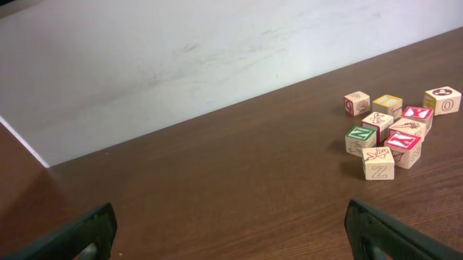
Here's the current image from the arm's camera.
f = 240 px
**Question:** Of two statements, 'the red-lettered block near (404,144) is left of the centre' and 'the red-lettered block near (404,144) is right of the centre', which is false, the second or the first?
**Answer:** The first.

**Question:** If a pan meant to centre the round symbol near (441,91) went the wrong way, which edge of the view would the round symbol drift toward, right or left?
**Answer:** Right.

**Question:** To approach the round symbol from its side facing toward the gripper, should you come in from the right or left, in the camera's view?
**Answer:** Left.

